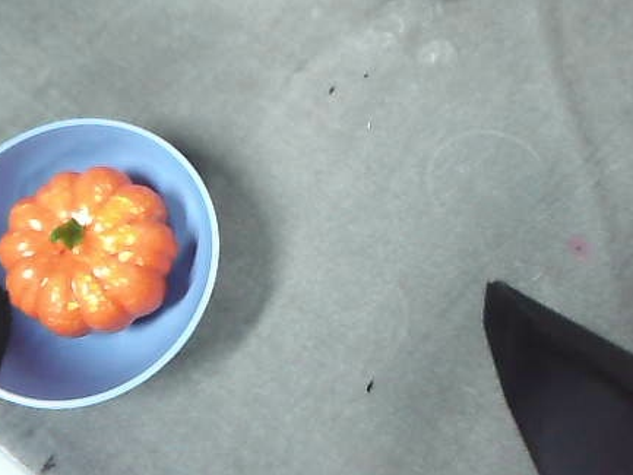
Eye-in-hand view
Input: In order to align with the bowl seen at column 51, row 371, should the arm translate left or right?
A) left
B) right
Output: A
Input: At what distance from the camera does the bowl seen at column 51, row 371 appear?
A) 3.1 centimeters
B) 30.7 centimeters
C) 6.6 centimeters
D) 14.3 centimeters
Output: B
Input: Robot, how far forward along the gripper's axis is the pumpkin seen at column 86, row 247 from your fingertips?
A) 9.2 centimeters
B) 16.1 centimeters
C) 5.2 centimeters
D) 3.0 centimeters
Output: B
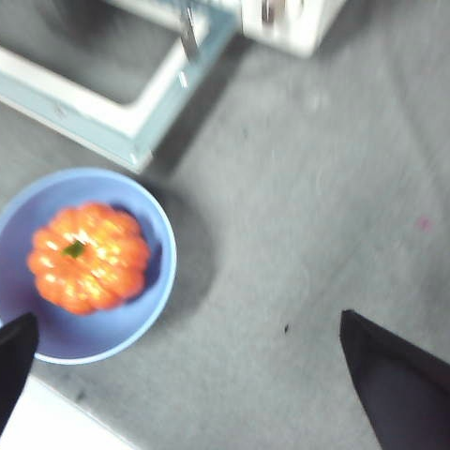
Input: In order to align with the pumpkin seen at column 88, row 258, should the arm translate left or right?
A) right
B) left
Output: B
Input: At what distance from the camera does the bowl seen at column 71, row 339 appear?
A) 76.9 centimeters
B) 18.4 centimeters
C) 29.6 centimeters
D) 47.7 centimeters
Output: C
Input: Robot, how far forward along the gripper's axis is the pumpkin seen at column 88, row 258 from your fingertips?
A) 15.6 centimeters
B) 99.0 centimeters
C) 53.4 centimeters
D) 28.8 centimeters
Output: A
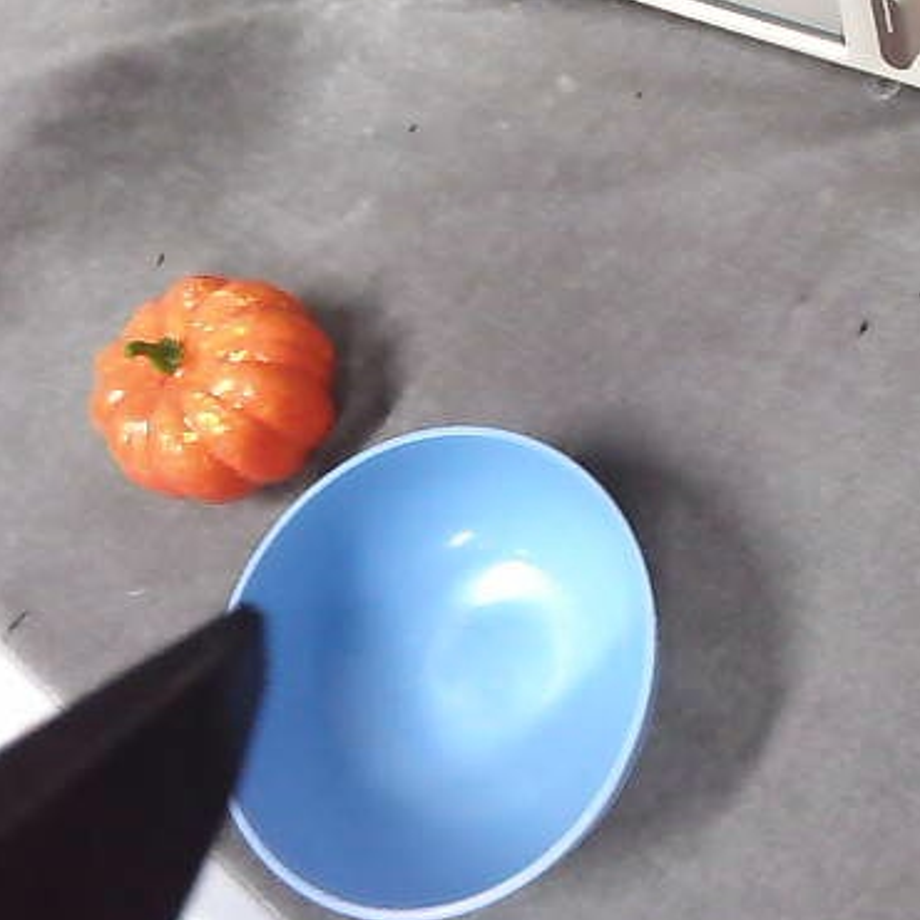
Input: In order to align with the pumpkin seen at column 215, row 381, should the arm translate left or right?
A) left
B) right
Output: A
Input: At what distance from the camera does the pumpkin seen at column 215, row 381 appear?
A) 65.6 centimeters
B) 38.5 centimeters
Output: B
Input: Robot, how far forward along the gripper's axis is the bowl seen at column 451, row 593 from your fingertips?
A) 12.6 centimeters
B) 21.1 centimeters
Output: B
